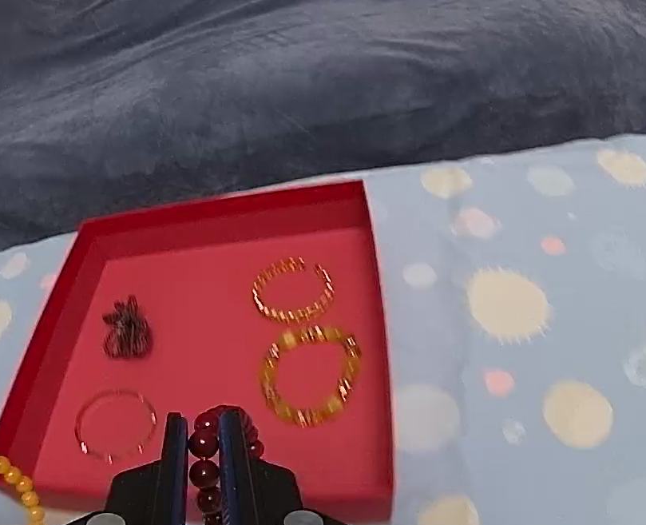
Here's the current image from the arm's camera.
Operator: Which one is farther, camera-wise: pixel [442, 61] or pixel [377, 319]?
Robot: pixel [442, 61]
Operator: how far between pixel [342, 201] and pixel [18, 521]
Measure in meters. Just the number.
Robot: 0.335
Operator: Depth to pixel [536, 222], please. Measure in meters. Just the number.
Robot: 0.389
Operator: Would pixel [342, 201] be farther from the viewpoint than pixel [396, 394]? (Y/N)
Robot: Y.
Operator: What's the distance from my viewpoint to pixel [18, 521] in meters? Just the number.
Robot: 0.249
Operator: I want to know how far pixel [138, 101] is from the camera. Measure in meters. Just the number.
Robot: 0.822
